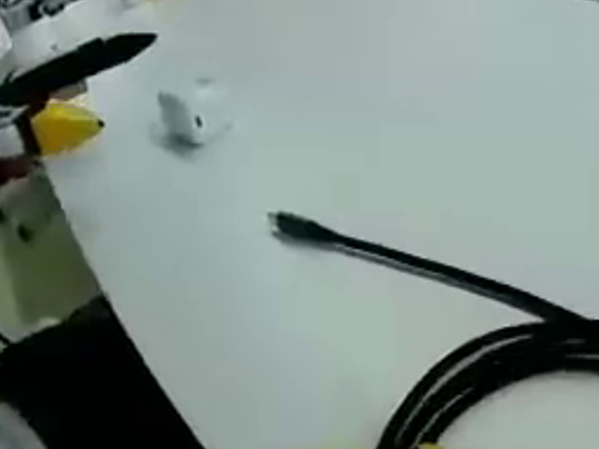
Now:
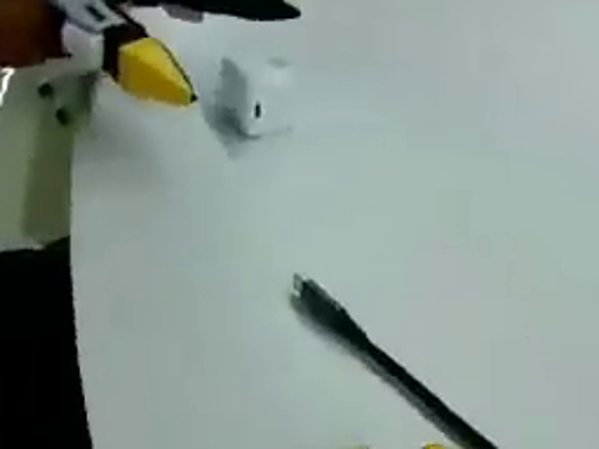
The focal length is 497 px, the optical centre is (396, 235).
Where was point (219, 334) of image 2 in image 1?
[228, 276]
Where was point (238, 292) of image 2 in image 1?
[232, 245]
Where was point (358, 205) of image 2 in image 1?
[301, 157]
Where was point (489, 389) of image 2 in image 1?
[444, 237]
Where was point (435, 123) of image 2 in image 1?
[344, 80]
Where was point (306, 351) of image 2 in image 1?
[296, 262]
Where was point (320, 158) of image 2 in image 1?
[261, 137]
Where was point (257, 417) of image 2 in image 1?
[275, 316]
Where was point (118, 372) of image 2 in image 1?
[161, 332]
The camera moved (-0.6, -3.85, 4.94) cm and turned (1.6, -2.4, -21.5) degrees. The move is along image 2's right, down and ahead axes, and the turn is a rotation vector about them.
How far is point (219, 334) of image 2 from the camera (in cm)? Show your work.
Match in image 1: (228, 276)
Lens distortion: too large to triangulate
Depth ≈ 16.8 cm
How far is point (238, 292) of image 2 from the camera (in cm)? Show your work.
Match in image 1: (232, 245)
Lens distortion: too large to triangulate
Depth ≈ 18.5 cm
